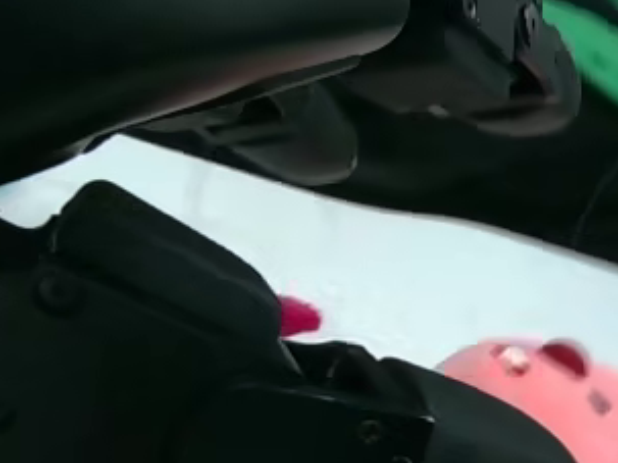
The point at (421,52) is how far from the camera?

I'd estimate 12.2cm.

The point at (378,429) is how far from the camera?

I'd estimate 10.2cm.

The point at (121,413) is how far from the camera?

I'd estimate 9.0cm.

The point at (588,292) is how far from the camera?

I'd estimate 60.6cm.

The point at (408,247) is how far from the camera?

I'd estimate 56.6cm.

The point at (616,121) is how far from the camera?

I'd estimate 85.7cm.

